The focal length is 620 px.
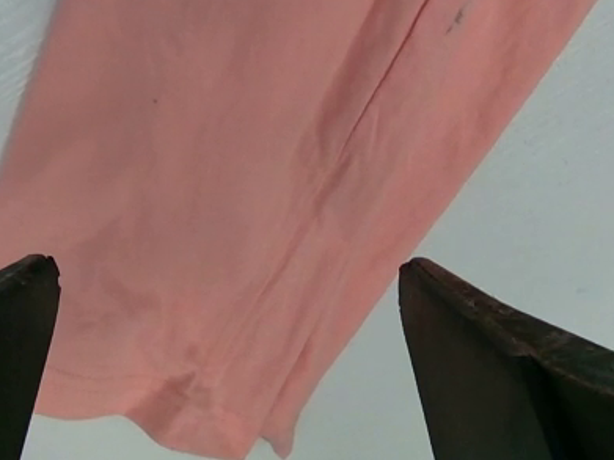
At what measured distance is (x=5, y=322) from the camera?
0.375 ft

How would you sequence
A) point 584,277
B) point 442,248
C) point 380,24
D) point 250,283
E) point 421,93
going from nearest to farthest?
1. point 380,24
2. point 421,93
3. point 250,283
4. point 442,248
5. point 584,277

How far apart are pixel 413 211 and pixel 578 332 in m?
0.153

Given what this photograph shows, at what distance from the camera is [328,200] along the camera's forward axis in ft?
0.916

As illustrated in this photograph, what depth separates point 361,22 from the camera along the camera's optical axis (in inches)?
9.50

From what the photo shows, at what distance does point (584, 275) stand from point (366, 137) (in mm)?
167

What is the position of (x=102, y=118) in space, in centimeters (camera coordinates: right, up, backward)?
(-7.9, 4.3, -23.0)

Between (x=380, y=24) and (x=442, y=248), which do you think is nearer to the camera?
(x=380, y=24)

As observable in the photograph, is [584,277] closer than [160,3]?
No

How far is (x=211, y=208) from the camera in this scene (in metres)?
0.263

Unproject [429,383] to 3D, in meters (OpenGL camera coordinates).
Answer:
(0.025, -0.031, -0.131)

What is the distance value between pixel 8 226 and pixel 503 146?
0.222 m

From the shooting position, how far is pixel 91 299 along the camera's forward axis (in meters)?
0.269

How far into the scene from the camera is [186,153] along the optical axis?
24.7 centimetres

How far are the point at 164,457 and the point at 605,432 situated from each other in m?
0.306

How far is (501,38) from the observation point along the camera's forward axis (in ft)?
0.863

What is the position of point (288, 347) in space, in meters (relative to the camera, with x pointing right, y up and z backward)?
(-0.010, -0.060, -0.318)

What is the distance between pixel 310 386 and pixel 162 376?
3.21 inches

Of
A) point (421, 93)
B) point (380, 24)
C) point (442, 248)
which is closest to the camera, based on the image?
point (380, 24)

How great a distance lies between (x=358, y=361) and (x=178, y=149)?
16.0cm

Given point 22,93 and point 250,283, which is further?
point 250,283

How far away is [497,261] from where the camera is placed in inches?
13.00

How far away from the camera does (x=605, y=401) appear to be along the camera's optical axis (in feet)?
0.221
